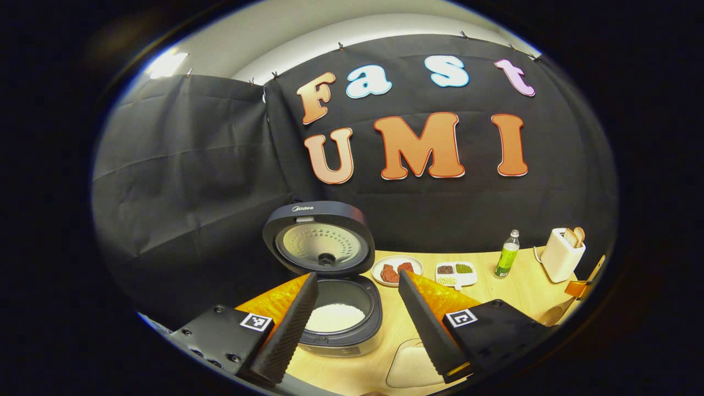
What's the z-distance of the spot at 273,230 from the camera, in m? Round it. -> 0.31 metres.
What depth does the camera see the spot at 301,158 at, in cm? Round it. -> 110 centimetres.
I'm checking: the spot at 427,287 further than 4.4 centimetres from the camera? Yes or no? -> Yes.
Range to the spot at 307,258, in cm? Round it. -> 41 centimetres.
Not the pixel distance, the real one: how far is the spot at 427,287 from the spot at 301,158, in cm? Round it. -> 114 centimetres.
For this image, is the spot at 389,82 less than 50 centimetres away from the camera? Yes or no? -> No.
